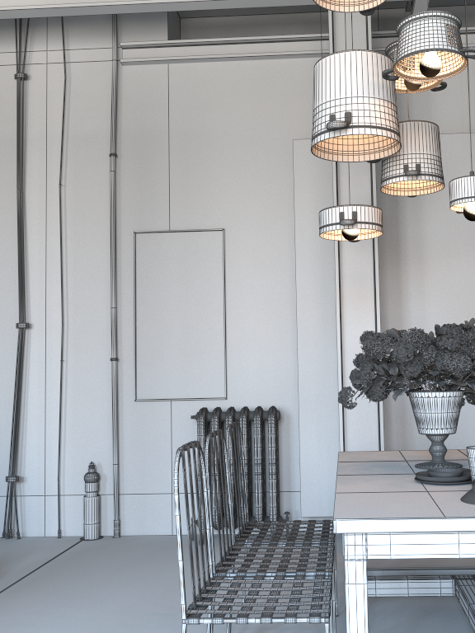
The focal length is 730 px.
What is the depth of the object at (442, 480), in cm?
273.6
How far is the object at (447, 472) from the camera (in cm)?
276.8
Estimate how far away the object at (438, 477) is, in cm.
274.4
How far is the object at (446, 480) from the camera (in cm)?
274.3
